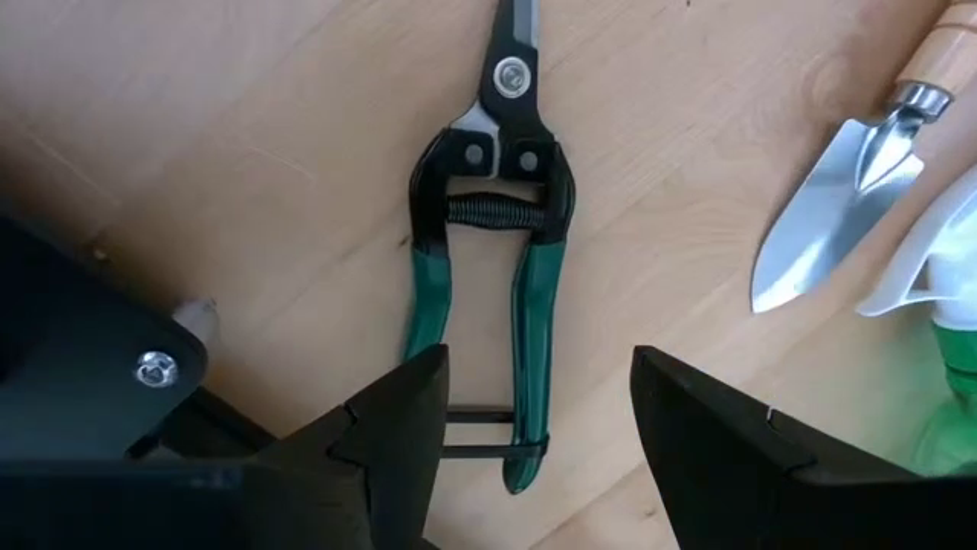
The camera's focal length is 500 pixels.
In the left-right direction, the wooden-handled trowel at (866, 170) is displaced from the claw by 113 millimetres right.
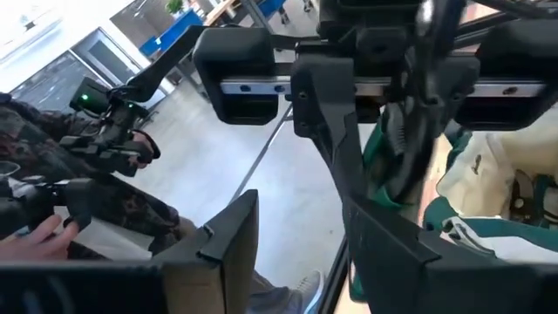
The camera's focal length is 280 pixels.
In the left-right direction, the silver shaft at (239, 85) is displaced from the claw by 32 millimetres left.
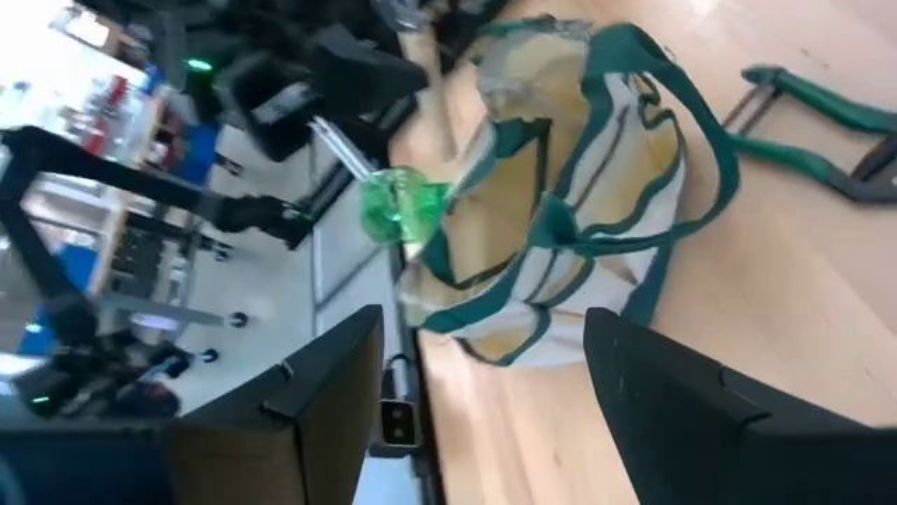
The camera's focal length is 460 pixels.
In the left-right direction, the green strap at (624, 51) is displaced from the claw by 71 millimetres right.
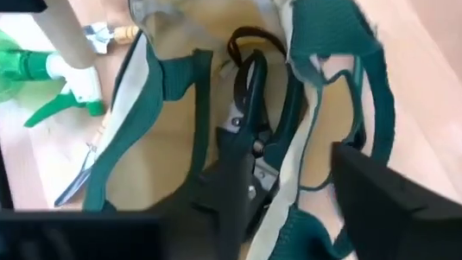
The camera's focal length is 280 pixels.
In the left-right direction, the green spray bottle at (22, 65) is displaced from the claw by 266 millimetres left.
